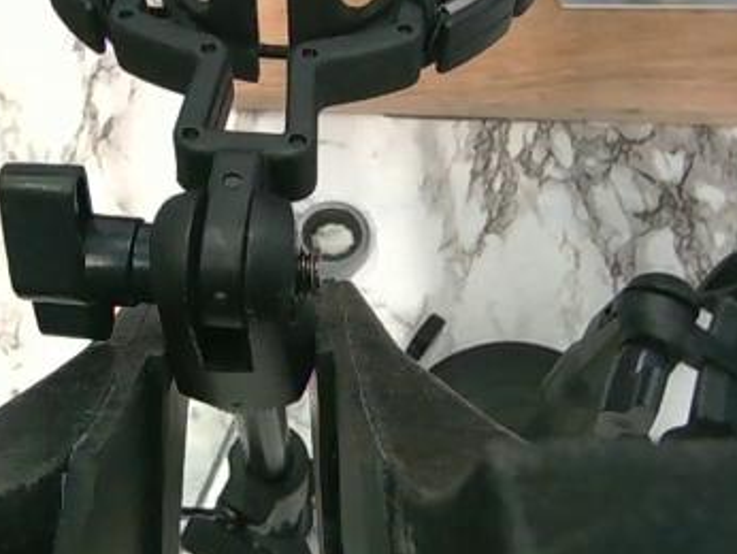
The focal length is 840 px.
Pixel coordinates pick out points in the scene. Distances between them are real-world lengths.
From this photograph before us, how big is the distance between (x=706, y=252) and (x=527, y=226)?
8.2cm

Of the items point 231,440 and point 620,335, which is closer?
point 620,335

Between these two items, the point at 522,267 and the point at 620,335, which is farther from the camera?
the point at 522,267

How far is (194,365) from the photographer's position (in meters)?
0.119

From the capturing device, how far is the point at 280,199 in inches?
4.63

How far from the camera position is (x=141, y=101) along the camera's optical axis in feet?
1.440

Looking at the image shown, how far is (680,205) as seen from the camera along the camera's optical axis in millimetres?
415

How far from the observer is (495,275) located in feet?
1.313

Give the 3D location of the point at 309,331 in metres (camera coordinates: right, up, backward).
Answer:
(-0.009, -0.008, -0.124)

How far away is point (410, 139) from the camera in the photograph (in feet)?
1.409

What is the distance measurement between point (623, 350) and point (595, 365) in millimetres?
14

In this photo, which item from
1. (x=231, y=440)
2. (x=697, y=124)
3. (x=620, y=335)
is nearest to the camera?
(x=620, y=335)

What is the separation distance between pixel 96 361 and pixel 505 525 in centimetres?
7.7

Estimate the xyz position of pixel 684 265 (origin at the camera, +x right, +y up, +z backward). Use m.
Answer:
(0.145, 0.006, -0.403)

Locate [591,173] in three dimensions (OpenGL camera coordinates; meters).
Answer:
(0.109, 0.052, -0.422)

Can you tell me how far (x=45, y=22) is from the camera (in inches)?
18.16

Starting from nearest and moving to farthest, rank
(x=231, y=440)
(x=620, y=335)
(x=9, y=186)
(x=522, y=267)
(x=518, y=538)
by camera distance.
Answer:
(x=518, y=538) < (x=9, y=186) < (x=620, y=335) < (x=231, y=440) < (x=522, y=267)

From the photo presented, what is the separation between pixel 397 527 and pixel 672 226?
39.2 centimetres

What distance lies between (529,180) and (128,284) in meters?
0.324

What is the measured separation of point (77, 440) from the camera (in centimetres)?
7.9

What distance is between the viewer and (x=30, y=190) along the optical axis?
117 millimetres

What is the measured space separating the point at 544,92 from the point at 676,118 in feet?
0.217

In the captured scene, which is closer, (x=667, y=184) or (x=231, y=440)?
(x=231, y=440)
